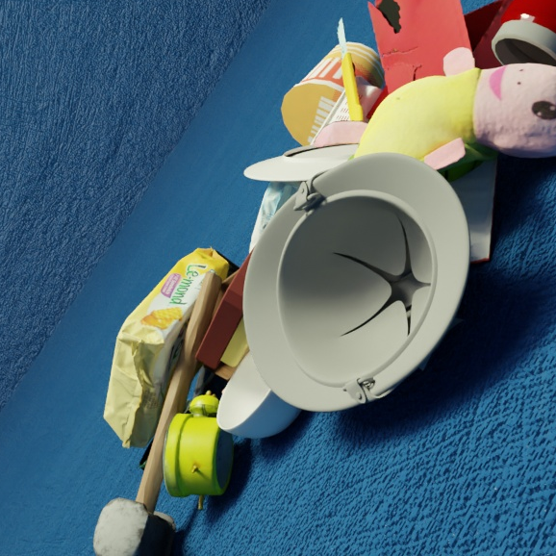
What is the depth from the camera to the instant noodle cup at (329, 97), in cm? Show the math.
Opposite edges: (292, 138), (378, 53)
Actual size across the line of sight ≈ 16.4 cm
Apparent size = √((378 - 292)² + (138 - 53)²) = 121 px
Focal length ≈ 880 px
Distance = focal length × actual size / apparent size = 880 × 16.4 / 121 = 119.3 cm
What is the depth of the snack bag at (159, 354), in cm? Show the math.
Opposite edges: (213, 248), (122, 444)
Actual size across the line of sight ≈ 26.2 cm
Apparent size = √((213 - 122)² + (444 - 248)²) = 216 px
Distance = focal length × actual size / apparent size = 880 × 26.2 / 216 = 106.7 cm
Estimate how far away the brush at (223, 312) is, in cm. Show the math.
Opposite edges: (250, 253), (199, 362)
Actual size across the line of sight ≈ 12.0 cm
Apparent size = √((250 - 199)² + (362 - 253)²) = 120 px
Distance = focal length × actual size / apparent size = 880 × 12.0 / 120 = 88.0 cm
